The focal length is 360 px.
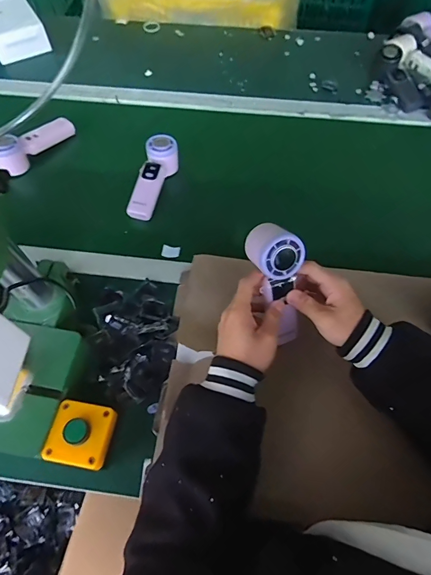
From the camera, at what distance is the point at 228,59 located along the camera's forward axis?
0.86 meters

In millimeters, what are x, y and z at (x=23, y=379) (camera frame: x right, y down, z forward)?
(-236, 113, 444)

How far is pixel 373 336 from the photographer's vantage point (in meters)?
0.44

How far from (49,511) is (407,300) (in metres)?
0.73

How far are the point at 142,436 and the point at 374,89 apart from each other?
2.770ft

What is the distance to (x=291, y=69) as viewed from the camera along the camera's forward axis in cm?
90.8

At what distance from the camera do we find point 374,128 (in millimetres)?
792

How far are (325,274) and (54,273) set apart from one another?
375 millimetres

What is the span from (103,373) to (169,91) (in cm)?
63.9

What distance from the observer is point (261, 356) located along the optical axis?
16.15 inches

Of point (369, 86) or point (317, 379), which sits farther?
point (369, 86)

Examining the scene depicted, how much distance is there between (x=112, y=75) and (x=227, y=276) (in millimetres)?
603

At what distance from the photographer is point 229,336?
0.42 metres

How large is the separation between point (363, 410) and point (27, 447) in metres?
0.42

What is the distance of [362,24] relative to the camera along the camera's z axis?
132.1cm

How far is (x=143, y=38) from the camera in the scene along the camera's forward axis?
0.90m

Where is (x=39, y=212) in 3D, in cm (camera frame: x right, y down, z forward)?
(-33.4, -14.1, 68.1)

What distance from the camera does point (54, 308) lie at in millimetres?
493

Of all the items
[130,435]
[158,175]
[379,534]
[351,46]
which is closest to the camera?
[379,534]

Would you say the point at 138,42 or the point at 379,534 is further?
the point at 138,42

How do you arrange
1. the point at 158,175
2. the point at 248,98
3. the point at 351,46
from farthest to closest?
the point at 351,46 > the point at 248,98 > the point at 158,175

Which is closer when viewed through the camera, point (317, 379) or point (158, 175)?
point (317, 379)

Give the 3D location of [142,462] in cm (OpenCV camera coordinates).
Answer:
(-9.3, 22.2, 45.7)
